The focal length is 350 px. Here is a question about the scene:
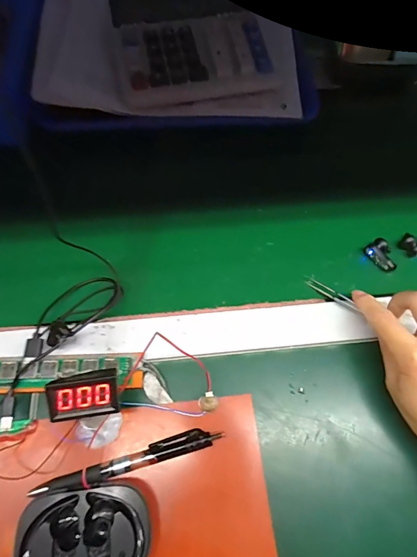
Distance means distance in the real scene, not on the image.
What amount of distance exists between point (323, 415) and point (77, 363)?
0.22 meters

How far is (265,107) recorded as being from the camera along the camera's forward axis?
1.328ft

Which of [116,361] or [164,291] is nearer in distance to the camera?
[116,361]

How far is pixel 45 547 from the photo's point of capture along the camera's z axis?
22.5 cm

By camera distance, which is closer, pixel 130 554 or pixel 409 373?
pixel 130 554

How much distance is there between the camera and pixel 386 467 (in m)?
0.28

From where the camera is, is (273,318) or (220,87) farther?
(220,87)

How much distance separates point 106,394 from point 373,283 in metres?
0.27

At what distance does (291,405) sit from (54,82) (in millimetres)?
420

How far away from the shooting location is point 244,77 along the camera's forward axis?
399 mm

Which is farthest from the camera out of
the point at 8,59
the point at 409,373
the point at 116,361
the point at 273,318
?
the point at 8,59

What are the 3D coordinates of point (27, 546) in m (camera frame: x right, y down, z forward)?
(-0.118, 0.175, 0.226)

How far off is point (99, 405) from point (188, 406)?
7.5 cm

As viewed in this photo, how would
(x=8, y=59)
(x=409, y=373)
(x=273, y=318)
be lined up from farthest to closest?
(x=8, y=59) > (x=273, y=318) > (x=409, y=373)

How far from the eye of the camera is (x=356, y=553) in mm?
267

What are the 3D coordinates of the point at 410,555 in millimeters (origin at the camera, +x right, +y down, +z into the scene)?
(154, 212, 265)

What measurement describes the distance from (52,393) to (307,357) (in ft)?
0.71

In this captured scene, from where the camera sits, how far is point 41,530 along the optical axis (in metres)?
0.23

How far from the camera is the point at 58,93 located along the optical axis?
0.39 m

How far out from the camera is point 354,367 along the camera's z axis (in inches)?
12.18

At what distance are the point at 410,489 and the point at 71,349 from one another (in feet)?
1.02

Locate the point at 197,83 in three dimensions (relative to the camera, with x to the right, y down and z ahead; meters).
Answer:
(-0.012, -0.225, 0.400)

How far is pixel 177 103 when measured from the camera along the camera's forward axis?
0.40 meters
